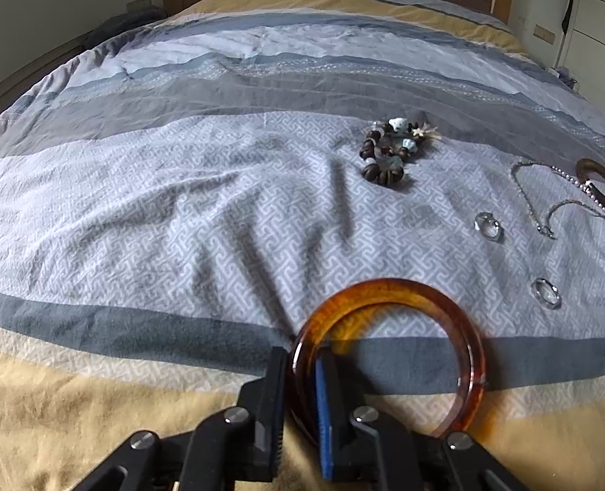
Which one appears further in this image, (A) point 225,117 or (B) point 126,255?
(A) point 225,117

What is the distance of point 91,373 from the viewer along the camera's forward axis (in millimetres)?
101

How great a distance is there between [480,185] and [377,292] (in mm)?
133

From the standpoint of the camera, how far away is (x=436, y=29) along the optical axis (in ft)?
2.715

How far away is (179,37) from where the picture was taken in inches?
25.57

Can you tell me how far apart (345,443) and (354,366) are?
0.046 metres

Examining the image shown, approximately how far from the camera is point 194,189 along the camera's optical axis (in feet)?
0.558

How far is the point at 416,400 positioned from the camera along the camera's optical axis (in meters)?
0.098

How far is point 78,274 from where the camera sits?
13.3cm

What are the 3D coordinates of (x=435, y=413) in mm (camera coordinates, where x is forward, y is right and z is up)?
(94, 50, -62)

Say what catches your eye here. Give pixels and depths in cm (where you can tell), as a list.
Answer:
- amber bangle [405, 294]
- bedspread [155, 219]: 15.5 cm

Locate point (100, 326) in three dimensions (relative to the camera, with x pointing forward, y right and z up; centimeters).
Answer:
(11.5, -9.3, -3.5)

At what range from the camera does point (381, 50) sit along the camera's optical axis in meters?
0.467

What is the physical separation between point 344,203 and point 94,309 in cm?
14.0

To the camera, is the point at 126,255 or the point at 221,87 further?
the point at 221,87

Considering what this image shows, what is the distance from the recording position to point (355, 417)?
0.070 m

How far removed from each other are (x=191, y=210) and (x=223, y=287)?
5.6cm

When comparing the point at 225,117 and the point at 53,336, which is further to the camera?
the point at 225,117
